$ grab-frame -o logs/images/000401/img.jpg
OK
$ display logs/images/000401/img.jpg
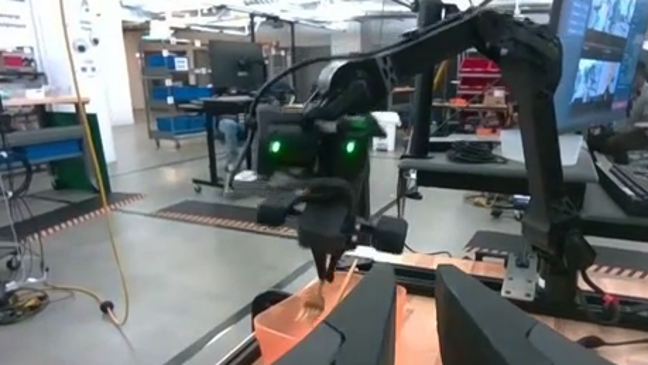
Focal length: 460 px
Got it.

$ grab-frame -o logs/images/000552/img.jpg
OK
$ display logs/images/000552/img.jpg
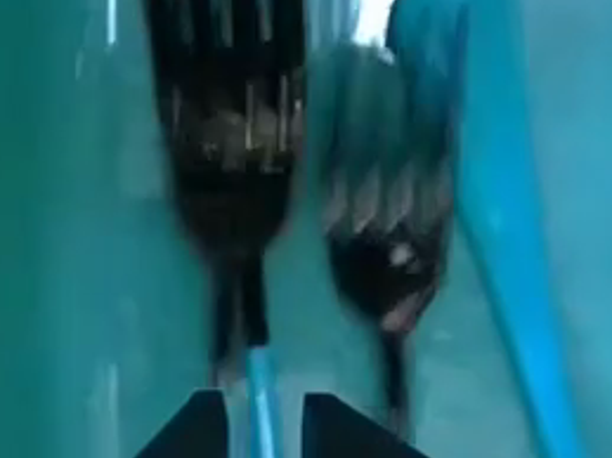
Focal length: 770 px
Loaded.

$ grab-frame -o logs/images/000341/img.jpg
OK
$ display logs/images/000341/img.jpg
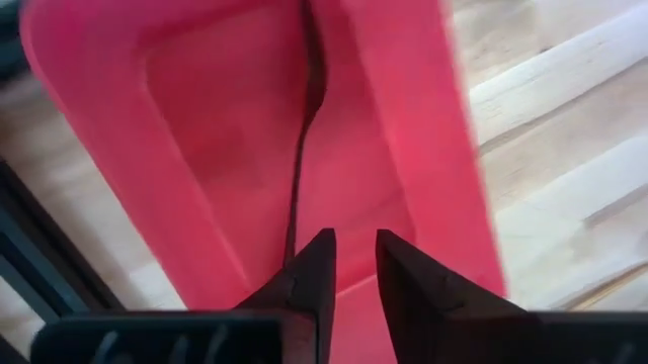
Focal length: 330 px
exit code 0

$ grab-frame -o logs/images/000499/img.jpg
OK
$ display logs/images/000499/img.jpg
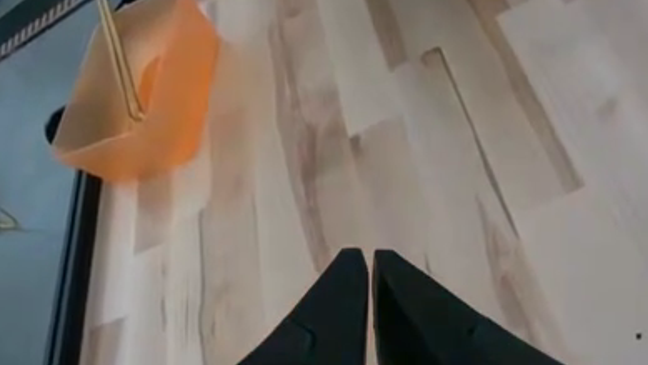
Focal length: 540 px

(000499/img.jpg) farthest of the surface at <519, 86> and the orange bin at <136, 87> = orange bin at <136, 87>
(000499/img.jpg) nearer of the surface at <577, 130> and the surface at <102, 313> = surface at <577, 130>
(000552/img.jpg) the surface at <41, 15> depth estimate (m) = 0.13
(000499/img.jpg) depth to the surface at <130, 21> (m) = 0.57
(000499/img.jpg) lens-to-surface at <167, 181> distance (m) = 0.50
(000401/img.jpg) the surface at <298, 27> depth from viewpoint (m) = 5.87
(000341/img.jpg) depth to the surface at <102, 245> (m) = 0.17
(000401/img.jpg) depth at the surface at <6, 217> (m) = 3.75
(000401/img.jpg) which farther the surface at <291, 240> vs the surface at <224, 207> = surface at <224, 207>
